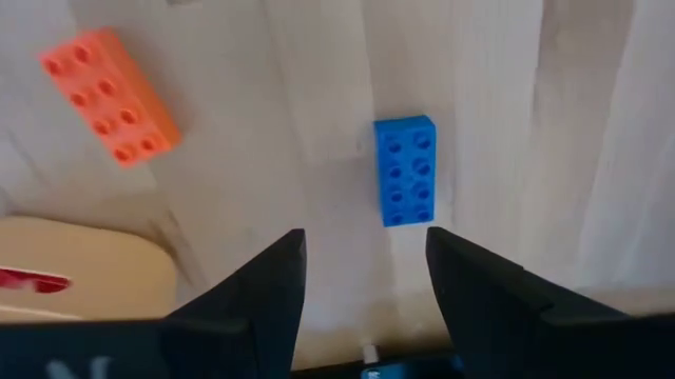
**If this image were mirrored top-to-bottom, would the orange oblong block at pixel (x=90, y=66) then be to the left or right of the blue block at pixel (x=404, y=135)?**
Left.

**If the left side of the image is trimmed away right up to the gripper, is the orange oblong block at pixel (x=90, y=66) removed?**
Yes.

